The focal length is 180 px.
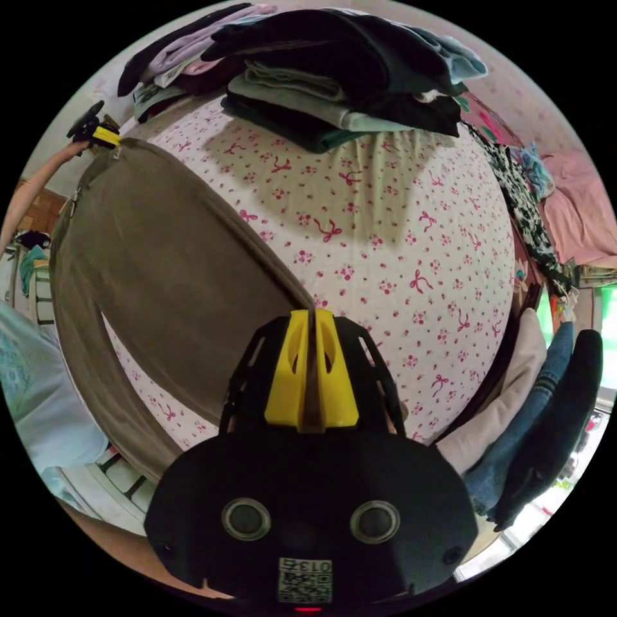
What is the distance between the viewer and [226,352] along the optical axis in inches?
6.96

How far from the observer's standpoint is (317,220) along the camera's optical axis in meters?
0.18

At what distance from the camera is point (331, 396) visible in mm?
67

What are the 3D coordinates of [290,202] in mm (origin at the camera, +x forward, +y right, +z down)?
(183, -21, -127)

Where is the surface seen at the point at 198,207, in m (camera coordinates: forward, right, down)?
(0.172, -0.133, -0.127)

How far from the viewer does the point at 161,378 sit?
17.3 cm

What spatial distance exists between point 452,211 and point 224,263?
0.31 meters

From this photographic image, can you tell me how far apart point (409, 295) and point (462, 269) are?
0.334 ft

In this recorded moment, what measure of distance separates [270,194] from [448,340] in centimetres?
28.3

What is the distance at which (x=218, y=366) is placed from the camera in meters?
0.18

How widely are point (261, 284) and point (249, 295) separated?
0.057 ft

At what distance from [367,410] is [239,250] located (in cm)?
18.0

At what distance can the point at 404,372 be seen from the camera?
185 millimetres

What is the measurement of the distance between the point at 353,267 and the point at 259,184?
0.15 meters

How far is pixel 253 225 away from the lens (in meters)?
0.18

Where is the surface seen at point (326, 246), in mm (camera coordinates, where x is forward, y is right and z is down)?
(184, 18, -71)

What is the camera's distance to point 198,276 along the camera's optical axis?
16.9 centimetres

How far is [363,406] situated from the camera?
62 millimetres
